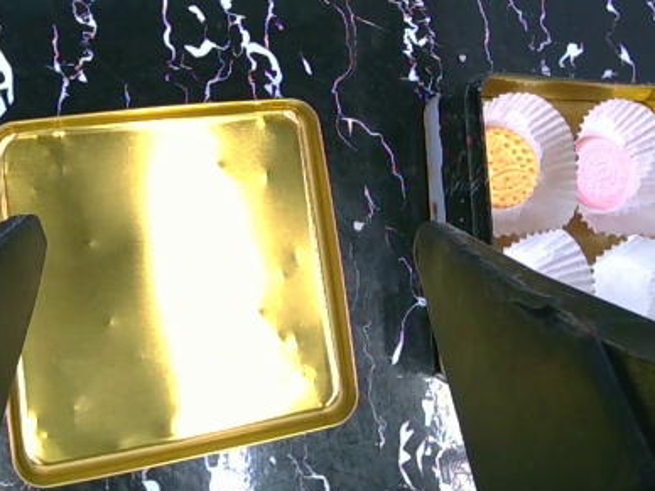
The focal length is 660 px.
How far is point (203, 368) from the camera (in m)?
0.34
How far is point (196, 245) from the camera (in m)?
0.35
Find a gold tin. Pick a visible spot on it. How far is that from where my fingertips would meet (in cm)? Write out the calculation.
Where the fingertips would meet: pixel (230, 240), depth ≈ 14.9 cm
Gold tin: pixel (189, 334), depth ≈ 34.0 cm
Ahead = object depth − fingertip depth = 34.0 − 14.9 = 19.1 cm
Right of the fingertips ≈ -2.3 cm
Down from the fingertips ≈ 7.4 cm
Total distance = √(ahead² + right² + down²) = √(19.1² + (-2.3)² + 7.4²) = 20.6 cm
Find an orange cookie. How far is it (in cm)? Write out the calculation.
Position in the image: (512, 157)
Edge pixels: (513, 132), (513, 205)
Size in pixels = 205 − 132 = 73 px
Real size ≈ 4.3 cm
Distance from the camera = focal length × real size ÷ size in pixels = 660 × 4.3 ÷ 73 = 38.9 cm
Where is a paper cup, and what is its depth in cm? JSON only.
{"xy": [650, 275], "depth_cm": 38.6}
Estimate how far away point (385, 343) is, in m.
0.37
